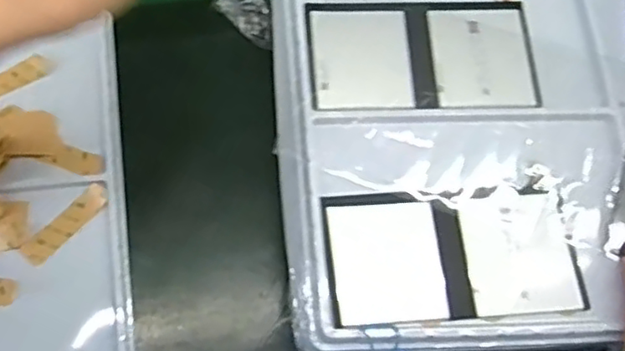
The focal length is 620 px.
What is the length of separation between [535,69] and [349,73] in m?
0.15

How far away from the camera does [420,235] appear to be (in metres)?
0.52

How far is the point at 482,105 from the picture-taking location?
493mm

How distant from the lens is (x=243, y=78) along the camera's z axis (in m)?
0.58

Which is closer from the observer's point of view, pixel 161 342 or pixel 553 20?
pixel 161 342

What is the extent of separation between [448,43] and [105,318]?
1.121 feet

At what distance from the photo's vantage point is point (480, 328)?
43.4cm

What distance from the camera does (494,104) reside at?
495 millimetres

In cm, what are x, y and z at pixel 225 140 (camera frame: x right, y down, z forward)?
(-8.1, -3.1, 55.9)

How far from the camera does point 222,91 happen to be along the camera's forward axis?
22.45 inches

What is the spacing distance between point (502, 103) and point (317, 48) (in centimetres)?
14.4

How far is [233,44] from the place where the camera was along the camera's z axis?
579 millimetres

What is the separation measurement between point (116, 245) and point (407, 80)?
0.26 meters

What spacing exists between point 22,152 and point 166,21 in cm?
18.0

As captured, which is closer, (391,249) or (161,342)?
(161,342)

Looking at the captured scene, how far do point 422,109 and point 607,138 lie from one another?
139mm

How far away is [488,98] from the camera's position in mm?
497

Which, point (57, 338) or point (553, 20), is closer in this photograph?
point (57, 338)

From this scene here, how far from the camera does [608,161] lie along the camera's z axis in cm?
49.7

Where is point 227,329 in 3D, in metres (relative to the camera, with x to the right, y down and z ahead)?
(-0.069, 0.122, 0.488)

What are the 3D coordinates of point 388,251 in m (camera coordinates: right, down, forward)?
(0.059, 0.063, 0.525)
